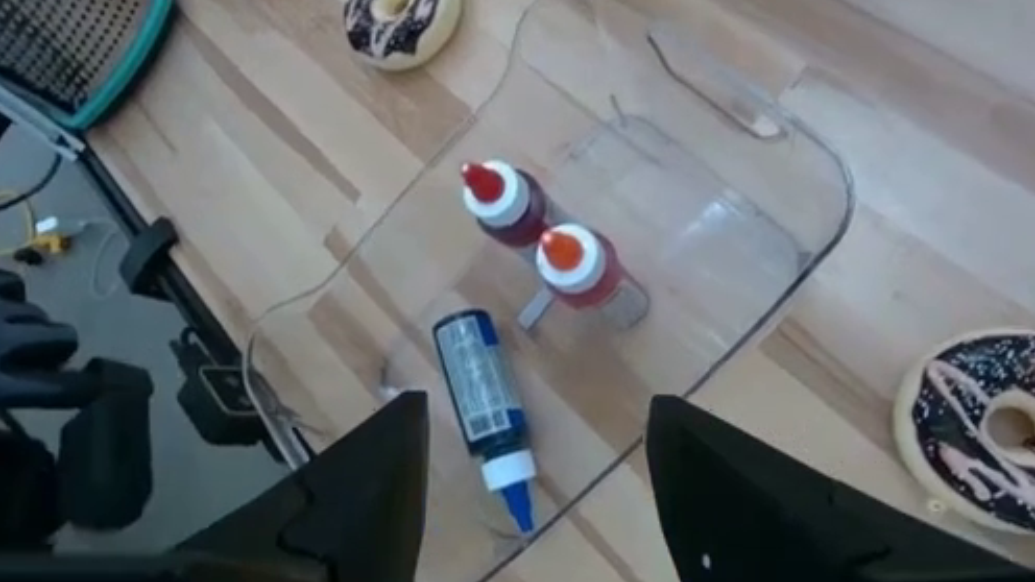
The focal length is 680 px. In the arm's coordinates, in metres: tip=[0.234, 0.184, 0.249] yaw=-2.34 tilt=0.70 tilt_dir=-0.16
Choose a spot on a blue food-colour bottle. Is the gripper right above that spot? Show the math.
Blue food-colour bottle: pixel (491, 416)
Where the gripper would land: (726, 436)
Gap right in the image ~ -0.112 m
Gap up in the image ~ 0.010 m
Image right, in the arm's axes = (cos(yaw), sin(yaw)) = (cos(-2.34), sin(-2.34)) = (-0.696, -0.718)
Image up, in the arm's axes = (-sin(yaw), cos(yaw)) = (0.718, -0.696)
Move = gap right * image right + gap up * image up = -0.112 * (-0.696, -0.718) + 0.010 * (0.718, -0.696) = (0.085, 0.073) m
Target = tip + move = (0.234, 0.184) + (0.085, 0.073) = (0.319, 0.257) m
Length of the move = sqrt(0.085**2 + 0.073**2) = 0.112 m
Lined up (within 0.02 m)? 0.112 >= 0.02, so no
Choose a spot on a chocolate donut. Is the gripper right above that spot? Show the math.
Chocolate donut: pixel (1033, 487)
Where the gripper would land: (726, 436)
Gap right in the image ~ 0.116 m
Gap up in the image ~ -0.020 m
Image right, in the arm's axes = (cos(yaw), sin(yaw)) = (cos(-2.34), sin(-2.34)) = (-0.696, -0.718)
Image up, in the arm's axes = (-sin(yaw), cos(yaw)) = (0.718, -0.696)
Move = gap right * image right + gap up * image up = 0.116 * (-0.696, -0.718) + (-0.020) * (0.718, -0.696) = (-0.095, -0.069) m
Target = tip + move = (0.234, 0.184) + (-0.095, -0.069) = (0.139, 0.115) m
Length of the move = sqrt((-0.095)**2 + (-0.069)**2) = 0.117 m
Lined up (within 0.02 m)? 0.117 >= 0.02, so no
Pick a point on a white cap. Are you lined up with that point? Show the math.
White cap: pixel (510, 468)
Where the gripper would land: (726, 436)
Gap right in the image ~ -0.104 m
Gap up in the image ~ -0.016 m
Image right, in the arm's axes = (cos(yaw), sin(yaw)) = (cos(-2.34), sin(-2.34)) = (-0.696, -0.718)
Image up, in the arm's axes = (-sin(yaw), cos(yaw)) = (0.718, -0.696)
Move = gap right * image right + gap up * image up = -0.104 * (-0.696, -0.718) + (-0.016) * (0.718, -0.696) = (0.061, 0.086) m
Target = tip + move = (0.234, 0.184) + (0.061, 0.086) = (0.295, 0.270) m
Length of the move = sqrt(0.061**2 + 0.086**2) = 0.105 m
Lined up (within 0.02 m)? 0.105 >= 0.02, so no
